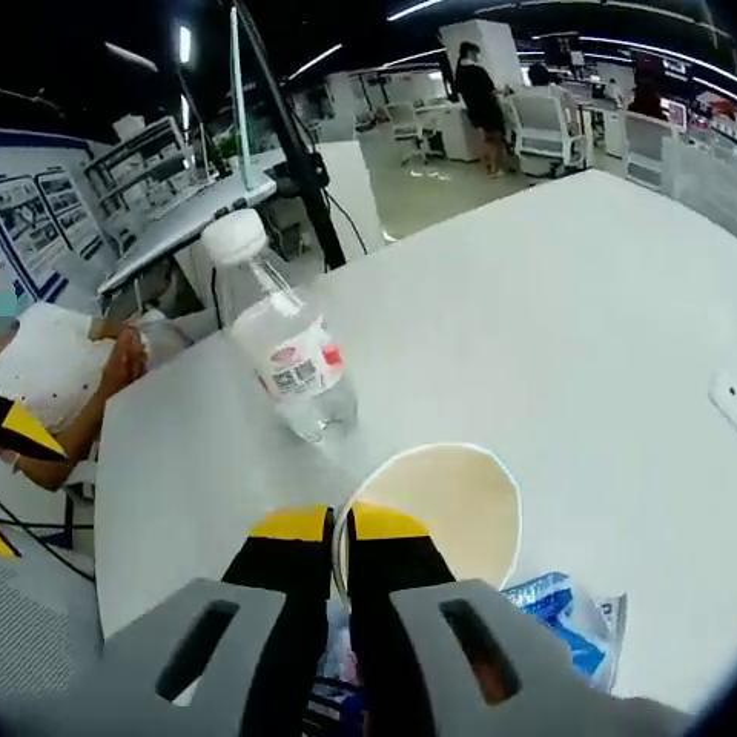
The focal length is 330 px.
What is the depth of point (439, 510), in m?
0.11
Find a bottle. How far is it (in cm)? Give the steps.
Location: (292, 352)
Opposite edges: (242, 349), (311, 306)
Size in pixels = √((311 − 242)² + (349 − 306)²) = 81 px
True size ≈ 4.5 cm
Distance = focal length × true size / size in pixels = 330 × 4.5 / 81 = 18.3 cm
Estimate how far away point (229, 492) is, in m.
0.24
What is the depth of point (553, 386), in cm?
21.8
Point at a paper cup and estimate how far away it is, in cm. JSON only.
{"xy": [453, 487], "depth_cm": 10.8}
